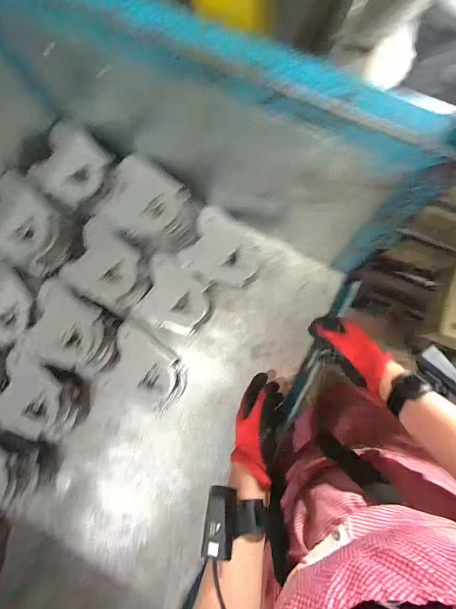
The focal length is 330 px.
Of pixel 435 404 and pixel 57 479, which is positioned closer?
pixel 435 404

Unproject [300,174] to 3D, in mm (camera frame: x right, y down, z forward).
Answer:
(96, -172, 437)

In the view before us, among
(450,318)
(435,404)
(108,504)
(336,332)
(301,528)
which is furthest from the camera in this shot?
(108,504)

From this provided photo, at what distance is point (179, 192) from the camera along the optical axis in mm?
623

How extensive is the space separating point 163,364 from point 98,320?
0.148 m

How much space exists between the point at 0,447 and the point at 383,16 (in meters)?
1.015

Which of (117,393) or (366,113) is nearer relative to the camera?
(366,113)

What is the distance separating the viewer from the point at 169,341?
25.74 inches

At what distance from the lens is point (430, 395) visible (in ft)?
1.263

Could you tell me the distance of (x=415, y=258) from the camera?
3.414 feet

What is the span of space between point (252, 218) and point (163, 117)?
0.795 ft

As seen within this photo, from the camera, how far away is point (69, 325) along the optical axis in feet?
1.978

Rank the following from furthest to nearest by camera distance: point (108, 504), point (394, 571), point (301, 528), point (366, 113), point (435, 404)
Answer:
point (108, 504), point (301, 528), point (435, 404), point (366, 113), point (394, 571)

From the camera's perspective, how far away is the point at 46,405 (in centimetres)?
61.5

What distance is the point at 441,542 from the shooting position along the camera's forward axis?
231 millimetres

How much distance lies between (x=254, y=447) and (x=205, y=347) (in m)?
0.260

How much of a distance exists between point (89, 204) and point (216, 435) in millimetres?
515

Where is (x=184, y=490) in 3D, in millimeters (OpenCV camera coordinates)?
(-87, 373, 660)

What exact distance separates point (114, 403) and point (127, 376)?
62mm

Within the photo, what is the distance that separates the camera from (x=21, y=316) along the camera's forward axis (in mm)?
623

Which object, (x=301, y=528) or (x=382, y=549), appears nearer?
(x=382, y=549)

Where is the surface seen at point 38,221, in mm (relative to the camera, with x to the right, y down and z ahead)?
(-333, -145, 580)

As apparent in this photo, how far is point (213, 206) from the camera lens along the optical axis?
2.141ft
